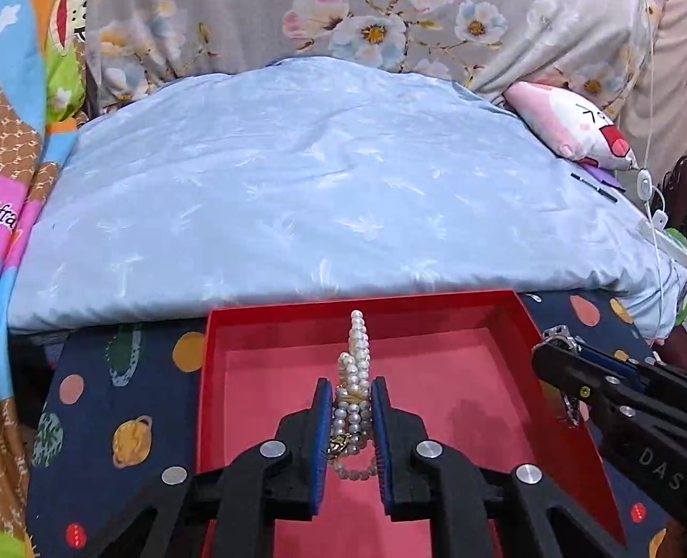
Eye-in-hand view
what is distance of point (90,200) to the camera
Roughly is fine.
0.31m
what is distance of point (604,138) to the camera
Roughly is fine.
0.63m
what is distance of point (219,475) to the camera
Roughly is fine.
0.07m
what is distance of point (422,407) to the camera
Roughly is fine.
0.22m
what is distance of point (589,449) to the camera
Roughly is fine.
0.15m
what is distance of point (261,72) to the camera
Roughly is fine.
0.75m
